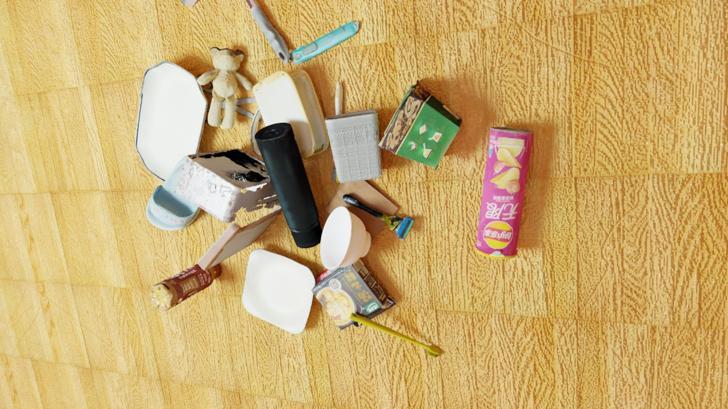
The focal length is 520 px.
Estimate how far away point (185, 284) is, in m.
1.080
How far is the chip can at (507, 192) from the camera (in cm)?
86.1
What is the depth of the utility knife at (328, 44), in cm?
95.2
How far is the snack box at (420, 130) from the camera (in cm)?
87.4
